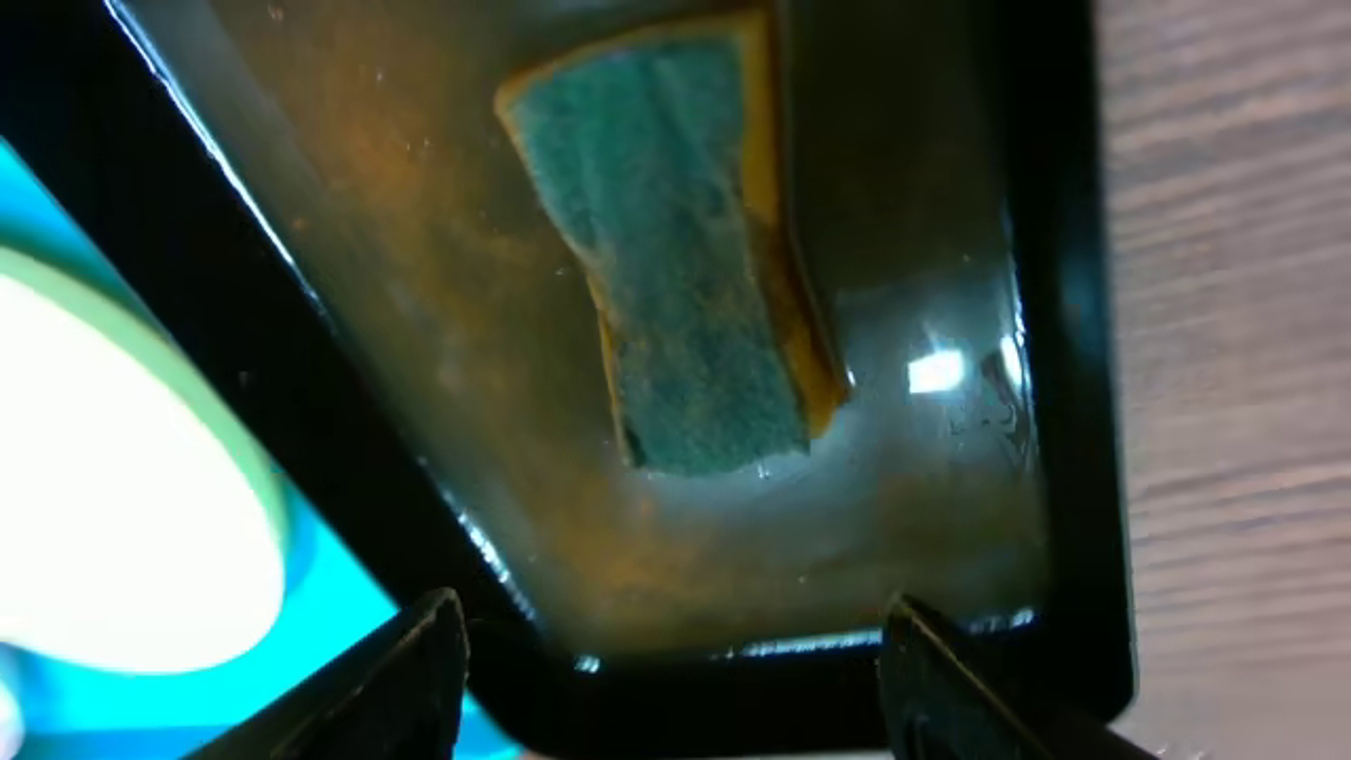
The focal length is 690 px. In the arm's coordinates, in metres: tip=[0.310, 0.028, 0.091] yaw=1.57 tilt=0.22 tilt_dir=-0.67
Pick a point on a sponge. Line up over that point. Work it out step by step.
Sponge: pixel (678, 275)
Going straight down, the gripper lands at: (716, 347)
Offset right in the picture ≈ -0.008 m
Offset up in the picture ≈ 0.017 m
Picture right, in the arm's axes = (cos(yaw), sin(yaw)) = (cos(1.57), sin(1.57)) = (0.001, 1.000)
Picture up, in the arm's axes = (-sin(yaw), cos(yaw)) = (-1.000, 0.001)
Move = offset right * picture right + offset up * picture up = -0.008 * (0.001, 1.000) + 0.017 * (-1.000, 0.001) = (-0.017, -0.008) m
Target = tip + move = (0.310, 0.028) + (-0.017, -0.008) = (0.293, 0.020) m
Distance to move = sqrt((-0.017)^2 + (-0.008)^2) = 0.019 m
Lined up to begin with (within 0.02 m)? 0.019 < 0.02, so yes
